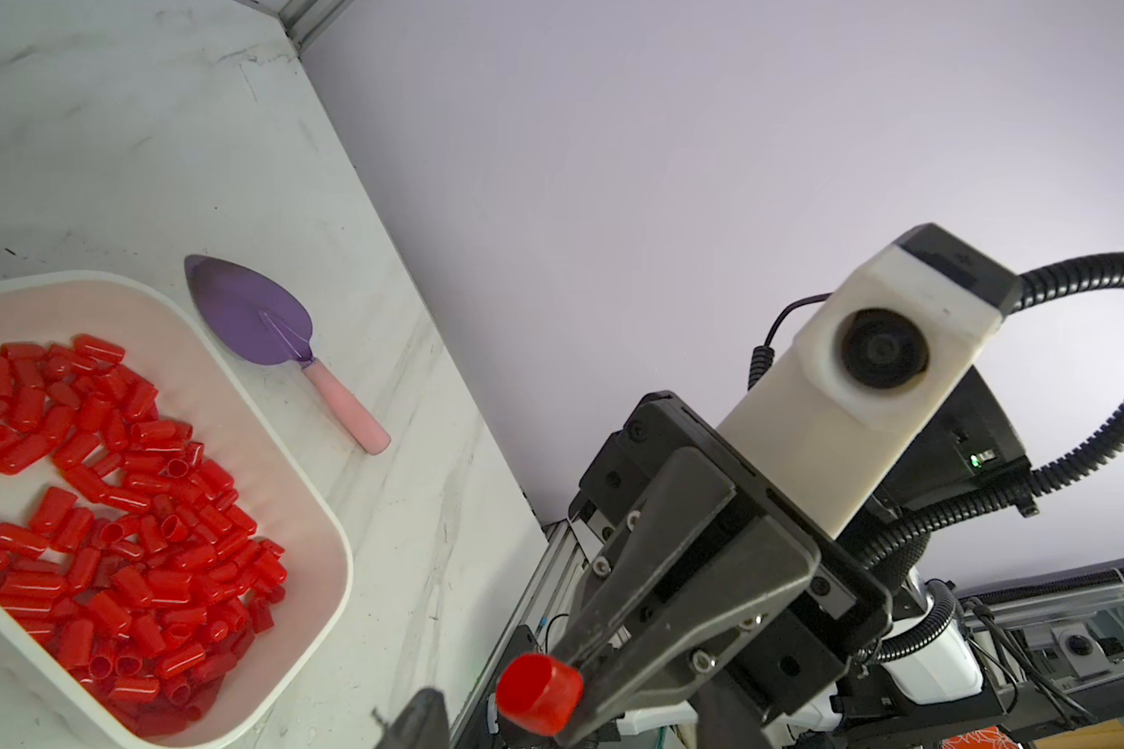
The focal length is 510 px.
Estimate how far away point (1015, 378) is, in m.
0.584
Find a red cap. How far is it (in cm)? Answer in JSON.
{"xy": [540, 688], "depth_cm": 10.0}
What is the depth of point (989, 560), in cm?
67.0
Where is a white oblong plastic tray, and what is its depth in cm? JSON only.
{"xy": [282, 495], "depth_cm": 37.0}
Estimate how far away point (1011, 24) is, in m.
0.482
